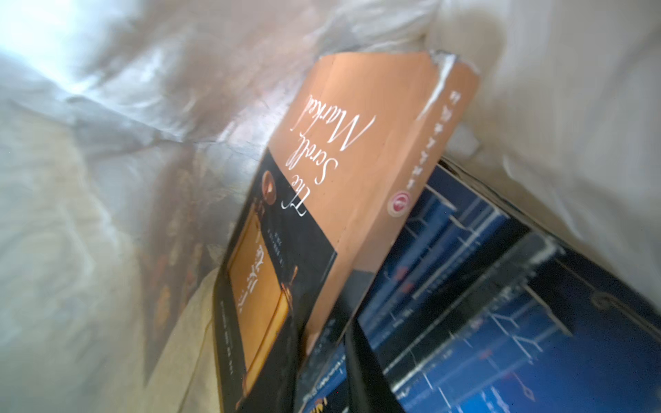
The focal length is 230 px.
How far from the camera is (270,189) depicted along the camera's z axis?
5.65 inches

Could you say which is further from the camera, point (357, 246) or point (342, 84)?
point (342, 84)

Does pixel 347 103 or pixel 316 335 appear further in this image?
pixel 347 103

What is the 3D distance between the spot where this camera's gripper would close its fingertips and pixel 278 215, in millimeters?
59

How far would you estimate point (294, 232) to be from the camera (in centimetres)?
10.8

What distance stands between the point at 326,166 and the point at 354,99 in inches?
1.17

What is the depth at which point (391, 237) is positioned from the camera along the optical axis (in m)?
0.08

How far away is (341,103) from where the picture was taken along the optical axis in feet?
0.35

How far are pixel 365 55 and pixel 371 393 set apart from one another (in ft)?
0.38

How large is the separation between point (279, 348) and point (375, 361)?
0.03 m

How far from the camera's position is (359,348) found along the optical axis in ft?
0.26

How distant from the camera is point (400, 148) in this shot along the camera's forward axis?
0.07m

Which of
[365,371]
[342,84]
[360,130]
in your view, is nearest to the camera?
[365,371]

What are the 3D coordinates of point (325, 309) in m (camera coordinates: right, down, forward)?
(0.001, 0.035, 0.080)

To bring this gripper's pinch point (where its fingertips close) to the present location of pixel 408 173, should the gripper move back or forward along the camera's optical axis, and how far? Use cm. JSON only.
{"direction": "back", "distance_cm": 2.4}

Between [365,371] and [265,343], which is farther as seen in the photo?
[265,343]

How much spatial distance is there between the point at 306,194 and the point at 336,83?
55mm

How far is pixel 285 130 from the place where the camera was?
0.15 meters

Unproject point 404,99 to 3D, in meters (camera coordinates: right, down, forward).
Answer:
(0.027, -0.031, 0.076)

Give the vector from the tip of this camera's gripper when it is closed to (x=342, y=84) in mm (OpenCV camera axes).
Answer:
(9, -103, 17)

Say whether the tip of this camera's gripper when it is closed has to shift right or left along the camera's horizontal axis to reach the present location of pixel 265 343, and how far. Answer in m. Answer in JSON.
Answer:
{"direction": "left", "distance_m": 0.026}

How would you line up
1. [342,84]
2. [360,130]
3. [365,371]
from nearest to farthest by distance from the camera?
[365,371] → [360,130] → [342,84]

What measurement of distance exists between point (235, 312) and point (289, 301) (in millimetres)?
59

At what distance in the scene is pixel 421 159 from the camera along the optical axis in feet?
0.23

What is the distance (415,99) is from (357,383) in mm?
80

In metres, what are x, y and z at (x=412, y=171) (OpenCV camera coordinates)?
(0.028, -0.009, 0.072)

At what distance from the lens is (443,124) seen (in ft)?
0.23
